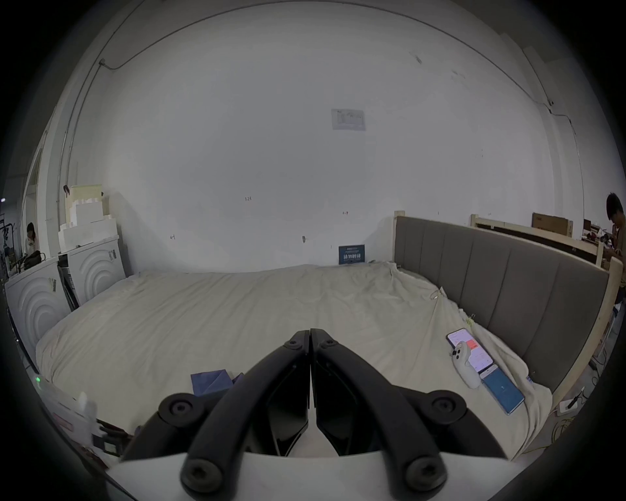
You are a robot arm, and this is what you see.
Pixel x=203, y=180 lies at roughly 105.5 cm from the camera.
distance from pixel x=437, y=197 to pixel x=444, y=124 is roughly 63.6 cm
The distance from the camera to pixel x=437, y=197 comes out to 115.3 cm.
The camera sees pixel x=401, y=193 at a depth of 114.1 cm.
From the viewpoint of this photo, pixel x=444, y=124 is 100.9 cm away.
